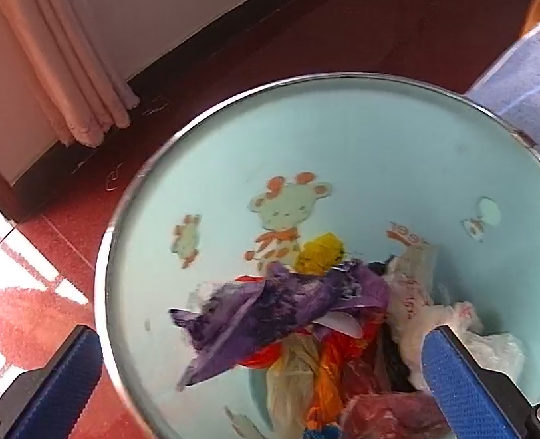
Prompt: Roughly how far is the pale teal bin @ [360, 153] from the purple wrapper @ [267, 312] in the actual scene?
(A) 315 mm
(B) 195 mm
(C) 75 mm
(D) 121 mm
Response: (D) 121 mm

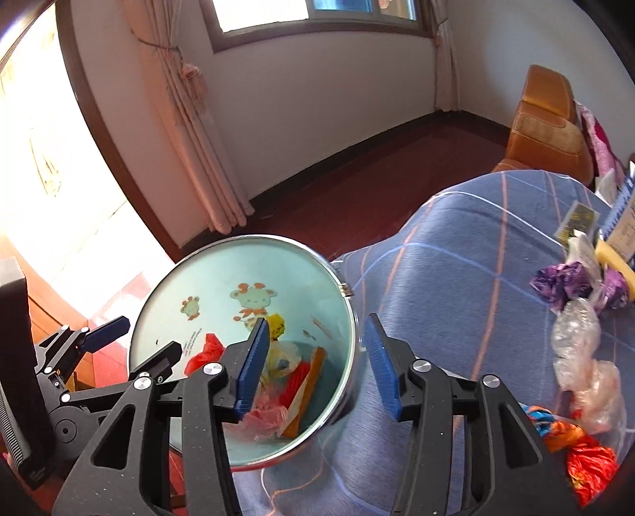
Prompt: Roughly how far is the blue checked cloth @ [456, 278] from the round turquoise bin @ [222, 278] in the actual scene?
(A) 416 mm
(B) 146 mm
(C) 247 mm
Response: (C) 247 mm

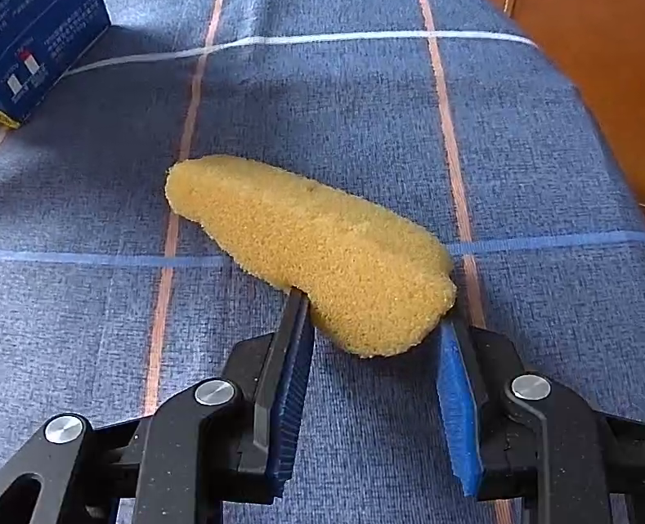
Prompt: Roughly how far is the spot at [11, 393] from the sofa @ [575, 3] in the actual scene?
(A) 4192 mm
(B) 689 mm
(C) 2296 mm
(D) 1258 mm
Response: (B) 689 mm

